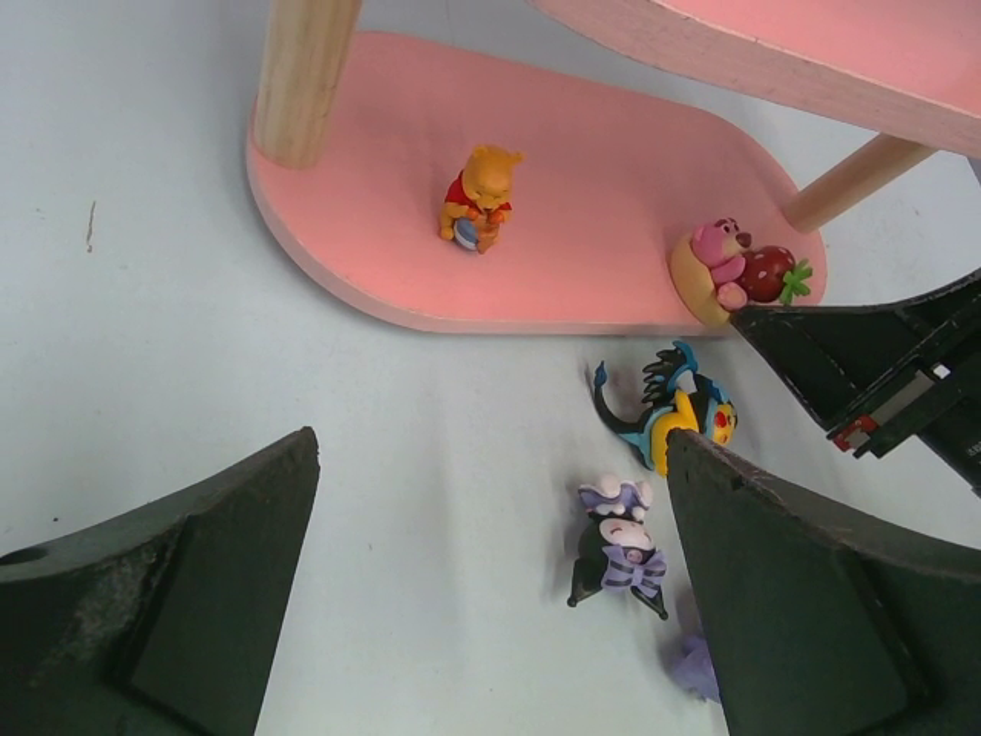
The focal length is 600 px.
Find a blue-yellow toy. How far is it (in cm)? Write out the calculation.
Position in the image: (702, 410)
Endpoints: (612, 430), (708, 379)
Apparent span = √((708 − 612)² + (430 − 379)²) = 109 px
Real span ≈ 5.8 cm
Depth = focal length × real span ÷ apparent span = 600 × 5.8 ÷ 109 = 31.9 cm
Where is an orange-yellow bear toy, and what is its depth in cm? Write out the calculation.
Position in the image: (475, 210)
Endpoints: (464, 246), (497, 145)
Apparent span = √((497 − 464)² + (246 − 145)²) = 106 px
Real span ≈ 4.9 cm
Depth = focal length × real span ÷ apparent span = 600 × 4.9 ÷ 106 = 27.7 cm
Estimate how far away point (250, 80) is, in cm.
31.1
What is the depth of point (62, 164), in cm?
25.4
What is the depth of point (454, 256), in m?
0.290
